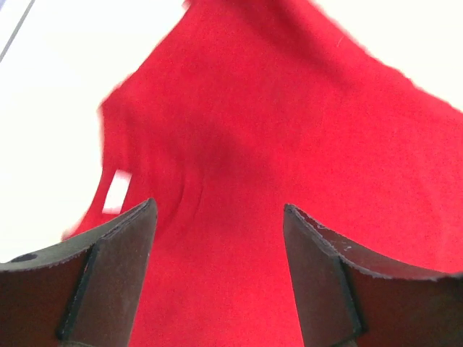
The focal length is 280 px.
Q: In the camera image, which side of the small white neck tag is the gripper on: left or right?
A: Right
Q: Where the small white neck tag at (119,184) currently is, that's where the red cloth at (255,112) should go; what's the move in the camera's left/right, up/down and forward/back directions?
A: 5.2 in to the left / 2.8 in down / 0.3 in back
